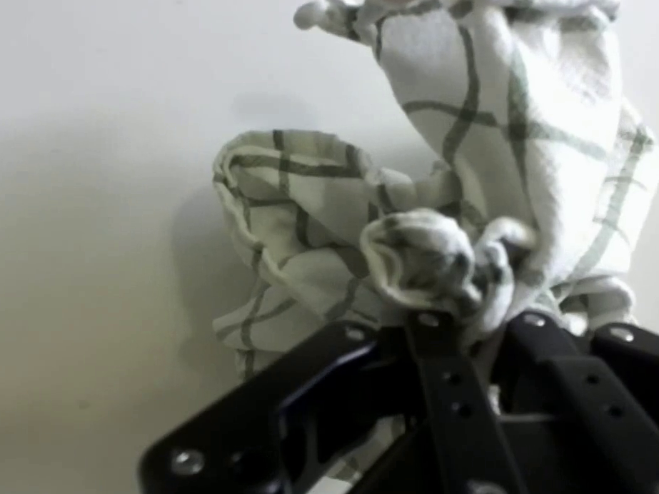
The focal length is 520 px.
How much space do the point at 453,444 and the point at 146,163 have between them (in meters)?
0.21

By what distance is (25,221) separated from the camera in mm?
253

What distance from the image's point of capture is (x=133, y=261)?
258mm

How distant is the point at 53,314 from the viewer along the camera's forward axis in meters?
0.26

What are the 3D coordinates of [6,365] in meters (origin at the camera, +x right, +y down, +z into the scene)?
(-0.161, 0.059, 0.269)

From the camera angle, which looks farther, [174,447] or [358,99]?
[358,99]

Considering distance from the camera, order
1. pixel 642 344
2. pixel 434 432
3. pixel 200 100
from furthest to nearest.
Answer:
pixel 200 100 → pixel 642 344 → pixel 434 432

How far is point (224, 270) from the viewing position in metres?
0.26

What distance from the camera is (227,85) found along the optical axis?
0.791ft

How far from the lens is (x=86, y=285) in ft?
0.85

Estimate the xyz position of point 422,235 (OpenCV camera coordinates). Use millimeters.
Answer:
(23, -3, 127)

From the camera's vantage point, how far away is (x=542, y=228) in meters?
0.13

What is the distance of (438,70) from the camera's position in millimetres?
134

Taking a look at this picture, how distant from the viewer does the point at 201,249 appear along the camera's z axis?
0.842 feet

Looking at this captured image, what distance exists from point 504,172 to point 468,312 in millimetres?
37

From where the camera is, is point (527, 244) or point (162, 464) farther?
point (527, 244)

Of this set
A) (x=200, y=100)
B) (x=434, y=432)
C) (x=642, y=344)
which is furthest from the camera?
(x=200, y=100)

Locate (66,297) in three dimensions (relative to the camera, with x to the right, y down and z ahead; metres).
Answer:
(-0.128, 0.025, 0.262)

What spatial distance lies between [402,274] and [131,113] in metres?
0.17

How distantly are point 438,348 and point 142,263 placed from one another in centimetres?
18.4

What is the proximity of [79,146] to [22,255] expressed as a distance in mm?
61
